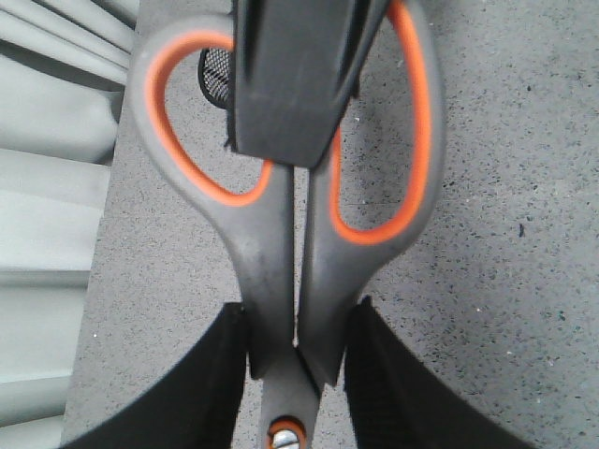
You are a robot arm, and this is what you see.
The point at (84, 253) sits 0.523 m from the camera.
The distance from the camera to the point at (111, 36) is 0.574 m.
The distance separating the point at (84, 253) and the point at (583, 311) is roughly 0.480 m.
Of the two, the point at (57, 272) and the point at (496, 229), the one nearest the camera is the point at (496, 229).
Between the point at (583, 311) and the point at (108, 395), the object deeper in the scene is the point at (108, 395).
Along the camera's viewing axis, the point at (562, 266) is 0.300 m out.
As the crow flies, the point at (562, 266) to the point at (108, 395) is 0.426 m.
